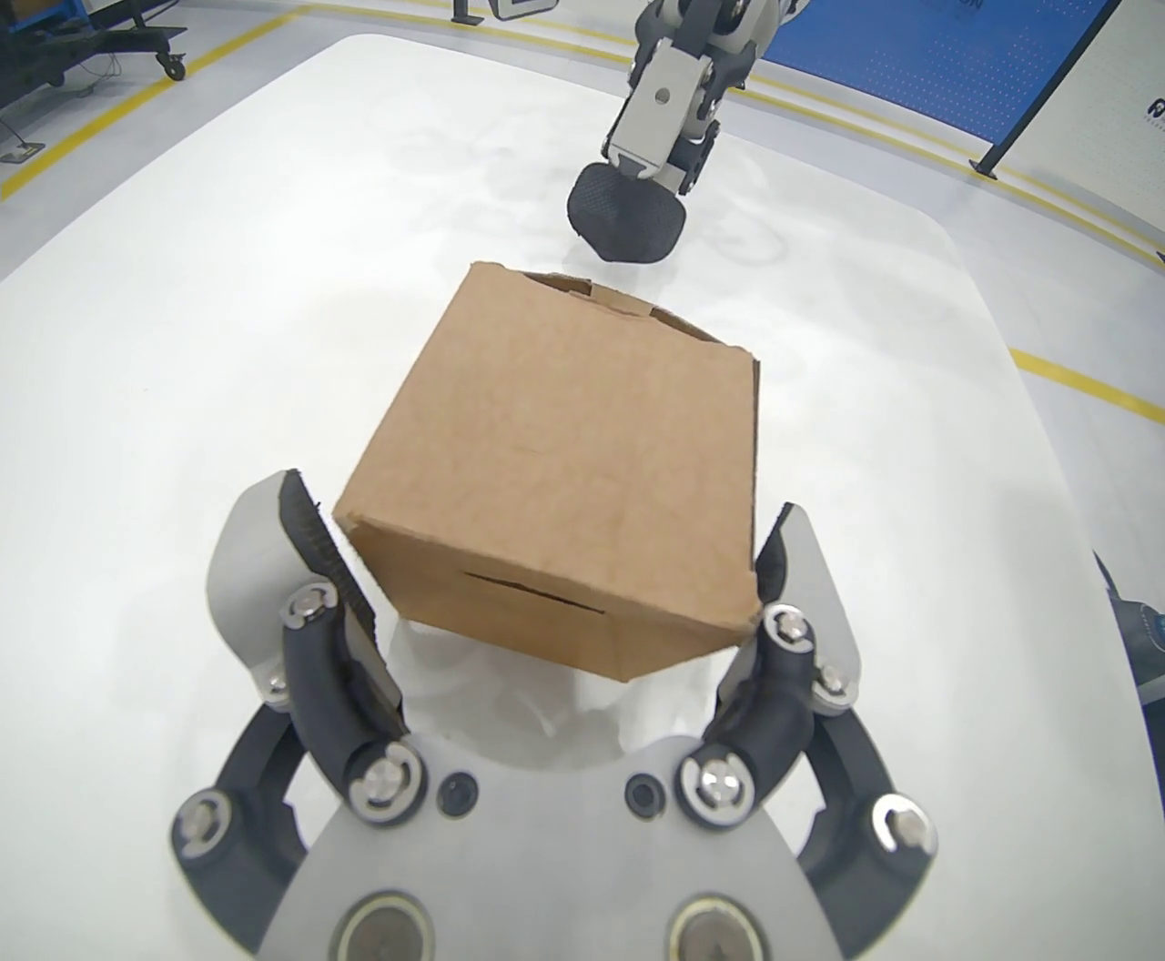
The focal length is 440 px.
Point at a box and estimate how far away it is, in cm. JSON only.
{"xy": [548, 491], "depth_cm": 8.5}
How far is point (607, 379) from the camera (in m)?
0.10
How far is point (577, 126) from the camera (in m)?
0.34
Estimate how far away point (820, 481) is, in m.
0.21
